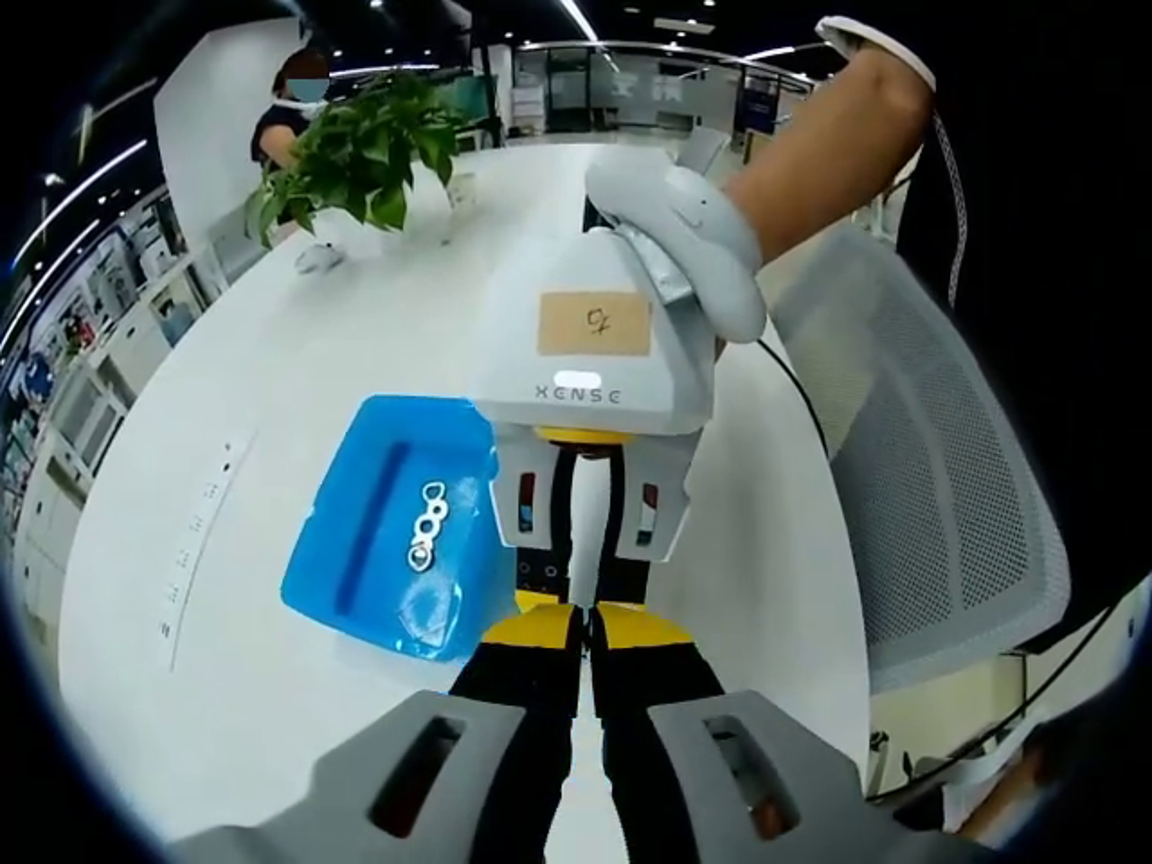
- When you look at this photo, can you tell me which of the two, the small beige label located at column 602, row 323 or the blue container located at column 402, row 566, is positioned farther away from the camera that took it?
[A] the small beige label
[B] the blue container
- B
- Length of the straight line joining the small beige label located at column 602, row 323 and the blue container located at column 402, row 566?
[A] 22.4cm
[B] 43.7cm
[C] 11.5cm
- A
